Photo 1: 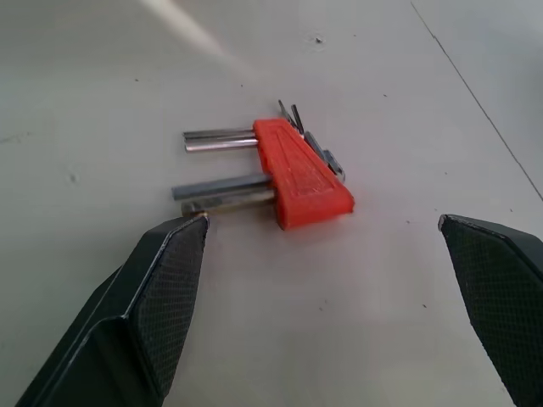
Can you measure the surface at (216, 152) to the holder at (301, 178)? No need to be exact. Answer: 4 cm
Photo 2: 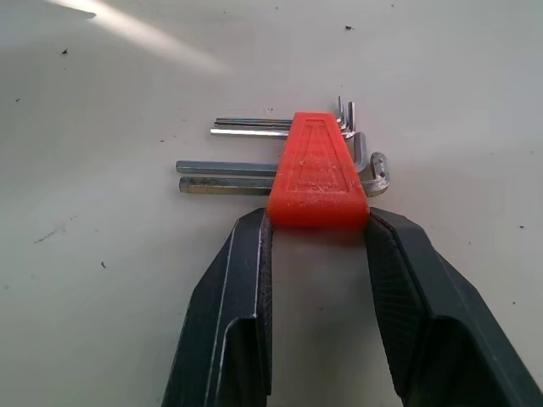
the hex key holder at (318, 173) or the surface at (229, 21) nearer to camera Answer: the hex key holder at (318, 173)
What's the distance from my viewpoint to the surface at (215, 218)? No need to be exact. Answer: 11 cm
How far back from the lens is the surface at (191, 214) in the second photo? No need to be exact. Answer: 11 cm
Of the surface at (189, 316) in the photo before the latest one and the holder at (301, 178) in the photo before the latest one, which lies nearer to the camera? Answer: the surface at (189, 316) in the photo before the latest one
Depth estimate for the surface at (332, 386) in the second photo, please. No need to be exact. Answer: 8 cm
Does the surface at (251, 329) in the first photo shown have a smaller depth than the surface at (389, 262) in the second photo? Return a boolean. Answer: false
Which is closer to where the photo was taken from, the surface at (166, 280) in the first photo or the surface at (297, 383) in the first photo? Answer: the surface at (166, 280) in the first photo
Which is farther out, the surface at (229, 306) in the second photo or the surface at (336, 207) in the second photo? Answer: the surface at (336, 207) in the second photo
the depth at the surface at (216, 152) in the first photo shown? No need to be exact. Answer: 13 cm
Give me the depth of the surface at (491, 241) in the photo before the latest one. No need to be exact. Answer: 8 cm
